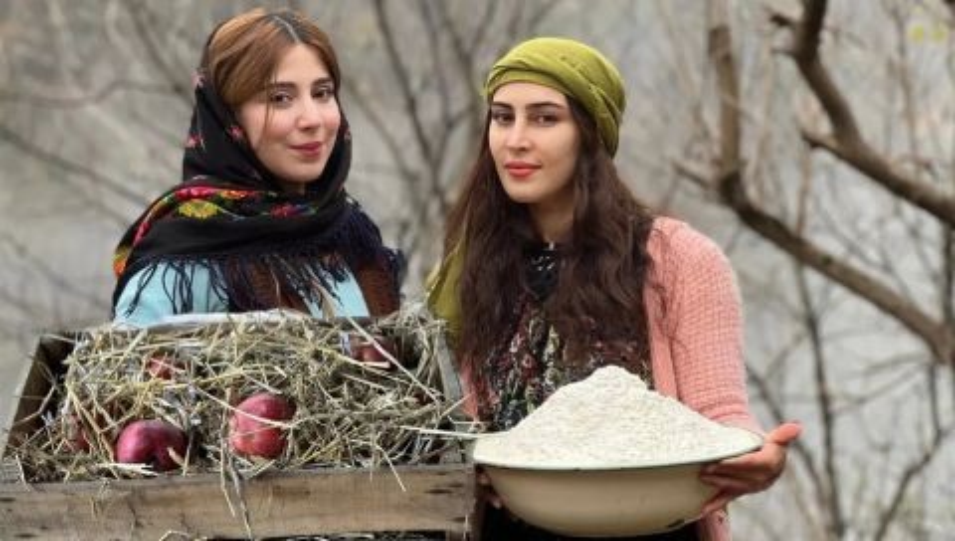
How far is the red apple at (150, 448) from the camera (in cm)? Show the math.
Opposite edges: (115, 444), (187, 444)
Actual size ~ 10.0 cm
Size in the image = 187 - 115 = 72 px
Focal length ~ 2990 px
Depth = focal length * actual size / size in the image = 2990 * 10.0 / 72 = 415.3 cm
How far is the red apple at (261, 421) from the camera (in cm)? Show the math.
Opposite edges: (262, 392), (262, 458)
Actual size ~ 9.2 cm
Size in the image = 458 - 392 = 66 px
Depth = focal length * actual size / size in the image = 2990 * 9.2 / 66 = 416.8 cm
